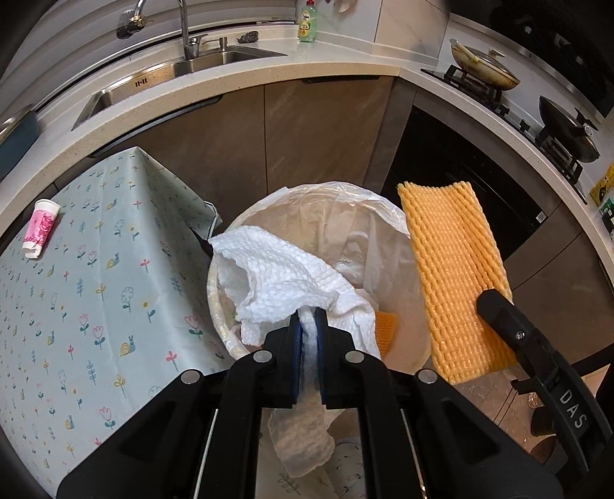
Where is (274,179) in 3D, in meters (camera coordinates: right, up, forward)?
(-0.101, 0.213, 0.693)

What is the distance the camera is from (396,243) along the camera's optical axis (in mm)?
293

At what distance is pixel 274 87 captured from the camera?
0.45m

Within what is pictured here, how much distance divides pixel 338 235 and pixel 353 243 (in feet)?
0.08

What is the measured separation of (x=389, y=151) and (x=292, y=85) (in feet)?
1.76

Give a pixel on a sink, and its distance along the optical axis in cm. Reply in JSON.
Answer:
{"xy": [172, 73], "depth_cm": 56.5}

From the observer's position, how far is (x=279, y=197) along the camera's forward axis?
277mm

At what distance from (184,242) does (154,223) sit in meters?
0.12

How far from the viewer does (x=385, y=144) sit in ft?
2.79

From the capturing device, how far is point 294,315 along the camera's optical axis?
106 millimetres

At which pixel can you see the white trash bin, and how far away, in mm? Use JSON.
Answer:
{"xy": [345, 214], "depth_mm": 313}

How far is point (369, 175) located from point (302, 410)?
1055mm

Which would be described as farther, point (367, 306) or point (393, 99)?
point (393, 99)

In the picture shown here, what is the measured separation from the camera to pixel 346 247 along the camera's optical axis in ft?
1.16

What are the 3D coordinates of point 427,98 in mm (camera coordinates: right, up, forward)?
(394, 498, 591)

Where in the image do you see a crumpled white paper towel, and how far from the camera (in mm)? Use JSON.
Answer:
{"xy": [276, 276], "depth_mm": 129}

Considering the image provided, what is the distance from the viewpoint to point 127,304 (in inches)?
6.58

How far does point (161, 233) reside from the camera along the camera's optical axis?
0.23 metres

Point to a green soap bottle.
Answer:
(307, 25)

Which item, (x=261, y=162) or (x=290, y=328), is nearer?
(x=290, y=328)

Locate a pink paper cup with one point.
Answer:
(40, 228)

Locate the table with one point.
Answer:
(77, 307)

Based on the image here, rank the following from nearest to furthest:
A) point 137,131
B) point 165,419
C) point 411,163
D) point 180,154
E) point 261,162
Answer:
1. point 165,419
2. point 137,131
3. point 180,154
4. point 261,162
5. point 411,163
